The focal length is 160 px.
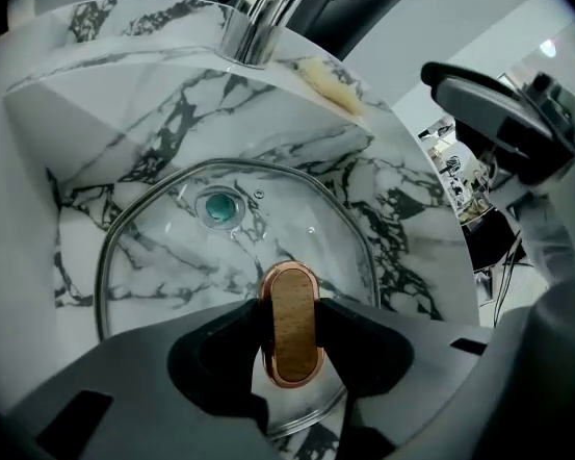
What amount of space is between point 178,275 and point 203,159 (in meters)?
0.123

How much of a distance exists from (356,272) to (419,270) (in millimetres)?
95

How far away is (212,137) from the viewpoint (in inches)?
5.04

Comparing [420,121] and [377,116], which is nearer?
[377,116]

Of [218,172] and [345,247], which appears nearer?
[218,172]

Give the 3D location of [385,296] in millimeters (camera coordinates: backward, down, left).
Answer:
(-215, 105, -153)

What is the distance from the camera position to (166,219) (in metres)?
0.143

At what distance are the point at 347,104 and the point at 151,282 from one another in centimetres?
29.8

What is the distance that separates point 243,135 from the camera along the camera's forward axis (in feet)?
0.454

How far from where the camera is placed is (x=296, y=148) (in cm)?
17.9

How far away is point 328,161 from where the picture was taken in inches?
8.94

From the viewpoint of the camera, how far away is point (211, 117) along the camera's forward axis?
10.6 centimetres

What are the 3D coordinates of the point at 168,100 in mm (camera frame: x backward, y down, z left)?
(-78, -94, 87)

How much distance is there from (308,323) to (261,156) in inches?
6.93

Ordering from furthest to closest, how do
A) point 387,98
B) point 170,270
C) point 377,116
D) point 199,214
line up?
point 387,98 → point 377,116 → point 199,214 → point 170,270

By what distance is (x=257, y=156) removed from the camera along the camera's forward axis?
17.5cm

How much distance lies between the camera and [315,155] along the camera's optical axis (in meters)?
0.203

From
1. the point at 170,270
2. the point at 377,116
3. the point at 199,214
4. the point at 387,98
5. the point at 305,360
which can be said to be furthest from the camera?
the point at 387,98

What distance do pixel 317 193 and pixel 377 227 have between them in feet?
0.384

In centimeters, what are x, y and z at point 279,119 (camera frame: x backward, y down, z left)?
(-13.0, -10.6, 0.8)

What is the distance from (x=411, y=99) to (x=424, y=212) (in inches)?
11.53

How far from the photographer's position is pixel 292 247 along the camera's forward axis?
20.7 cm

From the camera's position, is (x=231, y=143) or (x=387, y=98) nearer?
(x=231, y=143)
